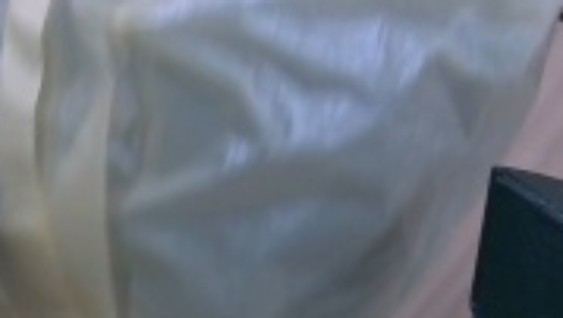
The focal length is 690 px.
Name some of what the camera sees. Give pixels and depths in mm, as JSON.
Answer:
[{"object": "bag", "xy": [231, 102], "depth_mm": 97}]

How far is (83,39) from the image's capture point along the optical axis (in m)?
0.10

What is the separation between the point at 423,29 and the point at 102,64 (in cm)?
4.6

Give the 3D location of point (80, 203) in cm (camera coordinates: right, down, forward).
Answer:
(-3.1, 0.7, 10.3)

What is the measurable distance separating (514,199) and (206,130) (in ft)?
0.14

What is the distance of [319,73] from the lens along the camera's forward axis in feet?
0.32

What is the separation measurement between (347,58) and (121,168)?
1.43 inches

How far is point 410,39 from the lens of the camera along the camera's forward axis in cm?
10.1

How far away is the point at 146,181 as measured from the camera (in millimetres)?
100

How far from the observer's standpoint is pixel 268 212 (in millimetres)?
104

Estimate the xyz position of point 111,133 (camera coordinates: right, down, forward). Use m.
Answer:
(-0.025, -0.004, 0.099)

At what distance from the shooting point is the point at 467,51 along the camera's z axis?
105mm

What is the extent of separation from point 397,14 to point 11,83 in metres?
0.06

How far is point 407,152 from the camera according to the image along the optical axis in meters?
0.11

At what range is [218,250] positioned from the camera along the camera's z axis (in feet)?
0.34
